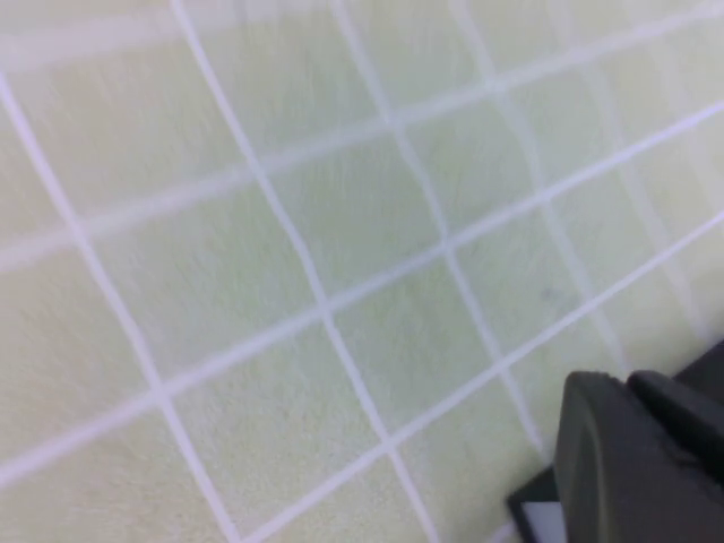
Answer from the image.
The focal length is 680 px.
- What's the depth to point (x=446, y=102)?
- 216 mm.
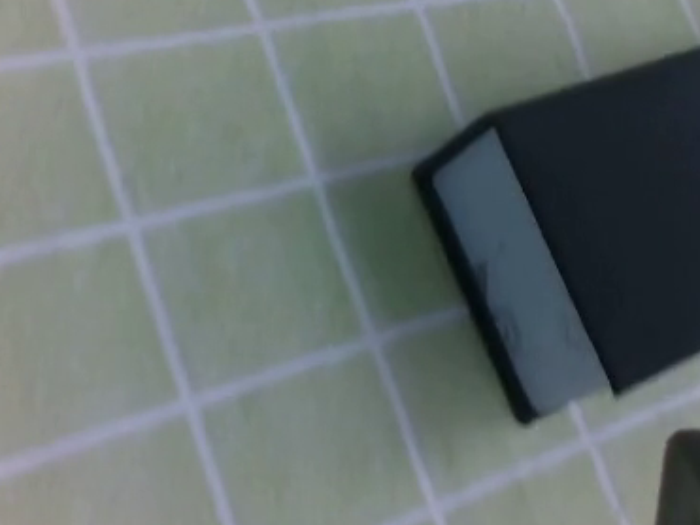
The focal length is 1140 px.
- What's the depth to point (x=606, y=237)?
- 261 mm.
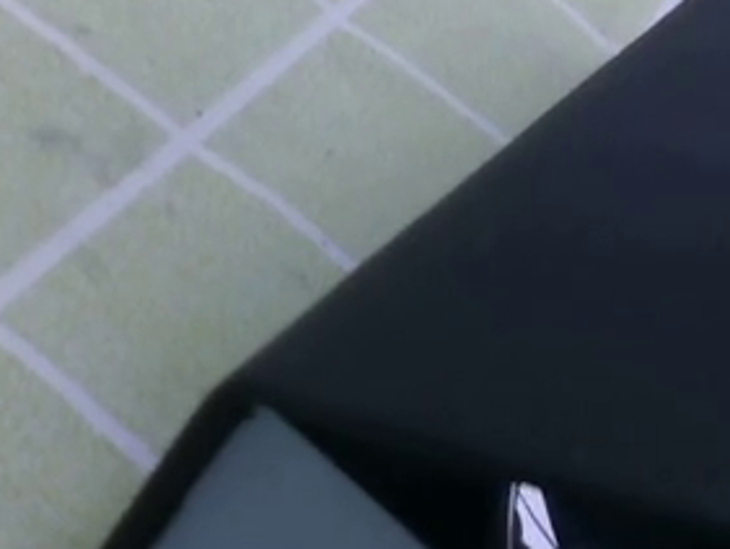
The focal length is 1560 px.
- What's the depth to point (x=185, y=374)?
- 172 mm.
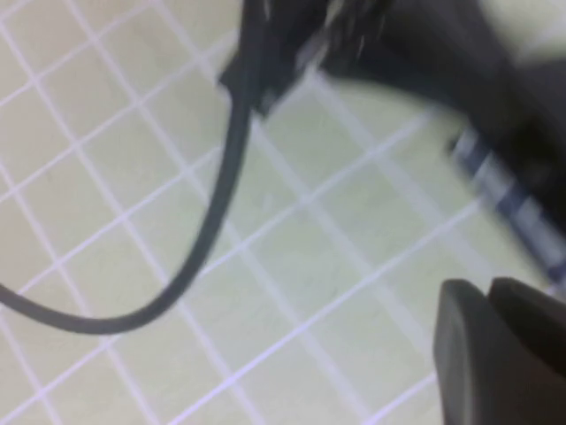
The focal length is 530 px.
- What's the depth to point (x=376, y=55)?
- 200 mm.
